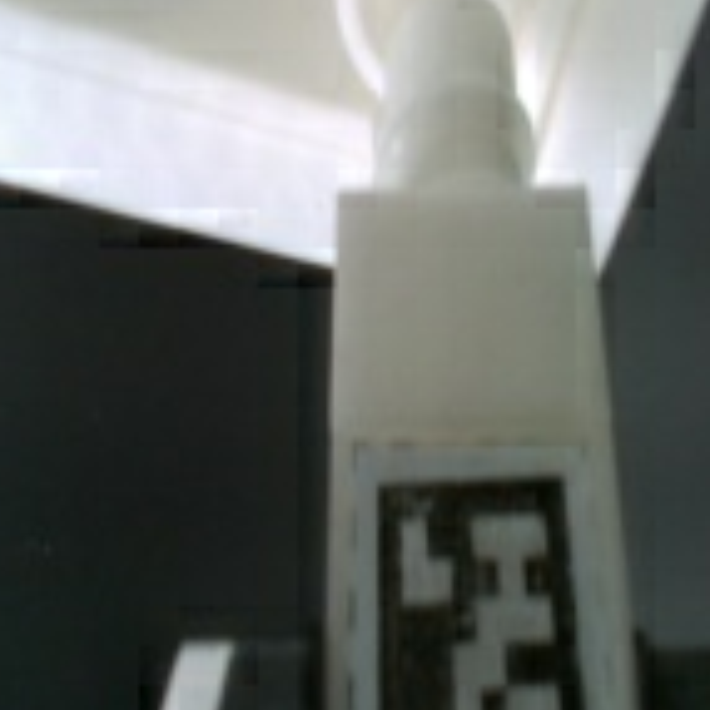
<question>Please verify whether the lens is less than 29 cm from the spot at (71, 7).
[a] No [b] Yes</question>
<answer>b</answer>
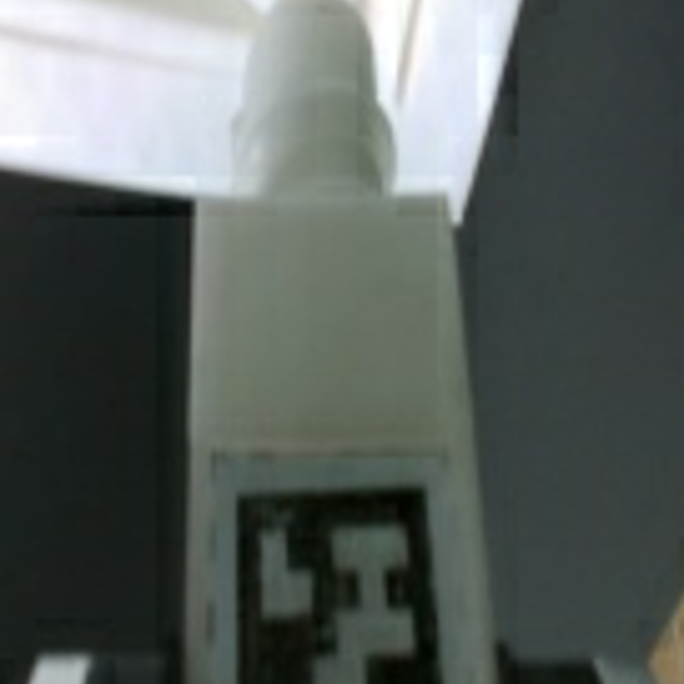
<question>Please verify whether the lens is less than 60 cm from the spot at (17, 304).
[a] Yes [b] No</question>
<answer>a</answer>
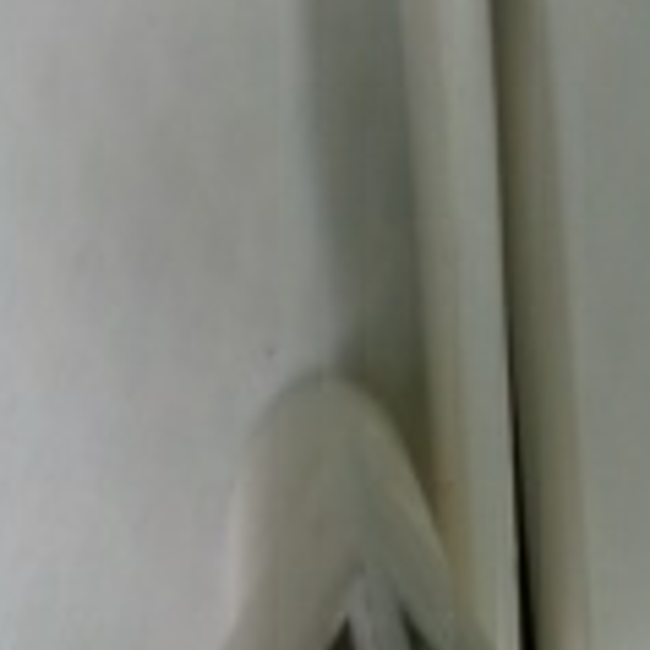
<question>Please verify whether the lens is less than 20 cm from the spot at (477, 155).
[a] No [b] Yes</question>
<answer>b</answer>
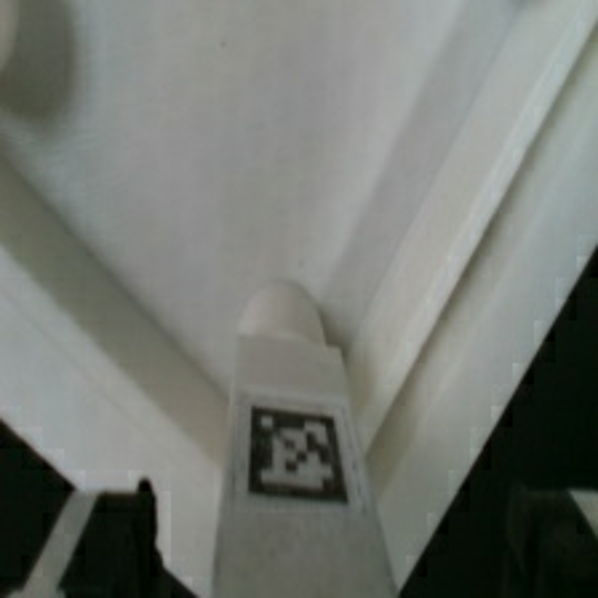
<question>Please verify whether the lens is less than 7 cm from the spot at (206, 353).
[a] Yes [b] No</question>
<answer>b</answer>
